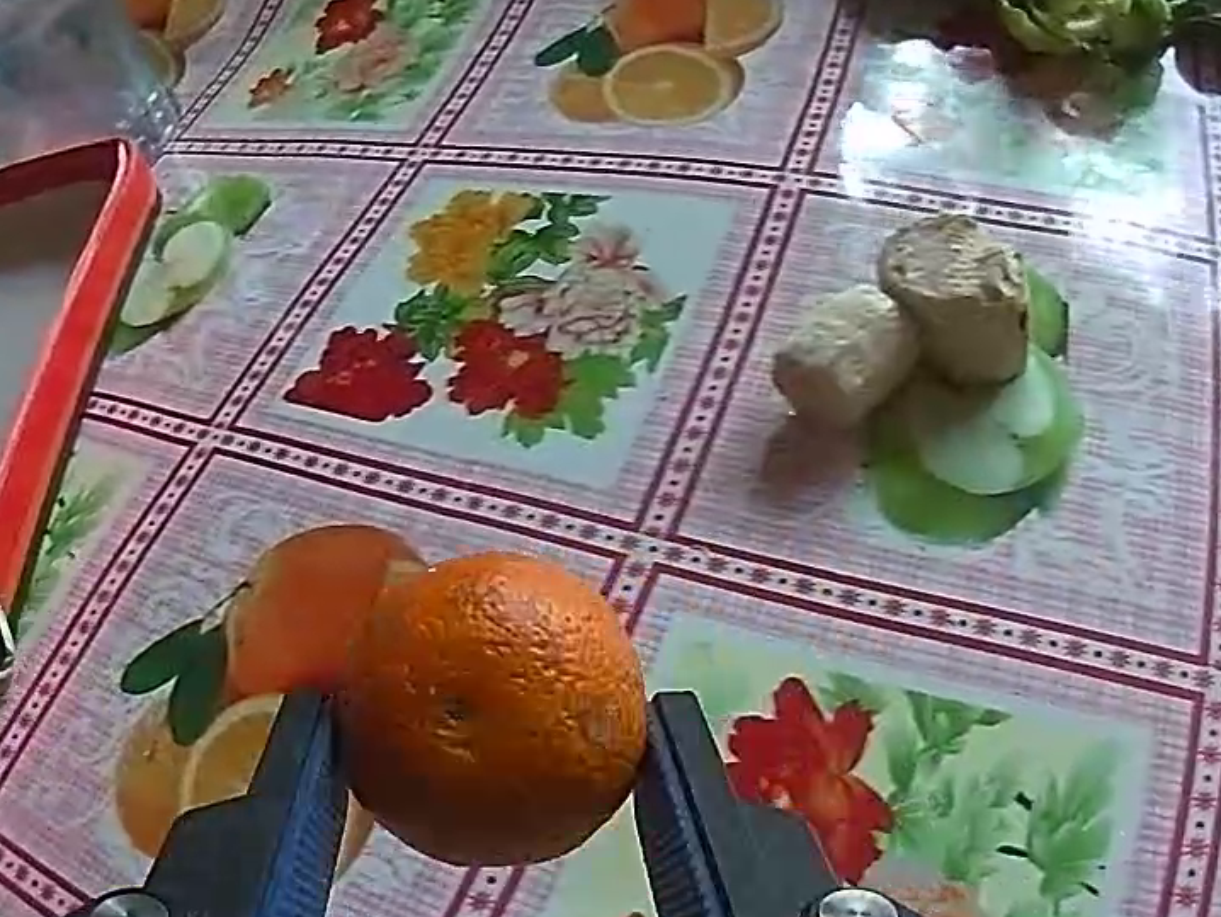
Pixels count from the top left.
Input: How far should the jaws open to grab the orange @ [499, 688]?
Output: 33 mm
